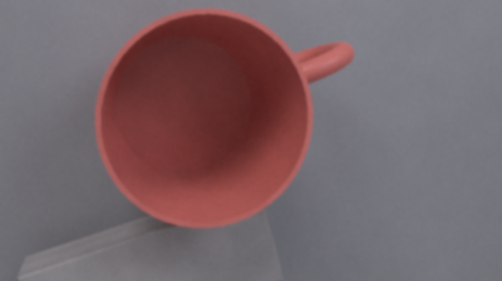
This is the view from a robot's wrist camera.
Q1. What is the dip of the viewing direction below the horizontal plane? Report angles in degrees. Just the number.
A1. 72

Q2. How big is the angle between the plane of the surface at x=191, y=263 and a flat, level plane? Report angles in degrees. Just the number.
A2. 0

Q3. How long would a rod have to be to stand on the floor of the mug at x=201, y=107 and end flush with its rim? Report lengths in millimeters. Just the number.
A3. 67

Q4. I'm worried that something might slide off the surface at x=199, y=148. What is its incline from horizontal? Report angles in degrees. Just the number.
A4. 0

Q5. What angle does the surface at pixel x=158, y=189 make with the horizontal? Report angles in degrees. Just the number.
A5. 85

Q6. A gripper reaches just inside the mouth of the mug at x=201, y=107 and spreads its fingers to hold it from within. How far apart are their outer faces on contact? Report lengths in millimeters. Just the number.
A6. 86

